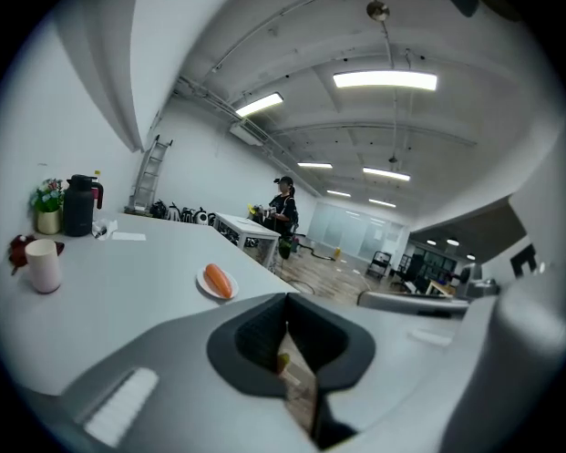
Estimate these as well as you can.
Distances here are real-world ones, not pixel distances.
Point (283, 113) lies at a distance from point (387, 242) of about 5.8 metres.
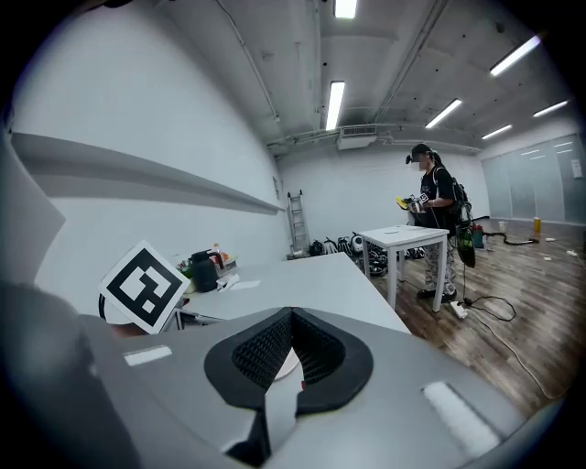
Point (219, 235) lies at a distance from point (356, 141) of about 3.7 metres.
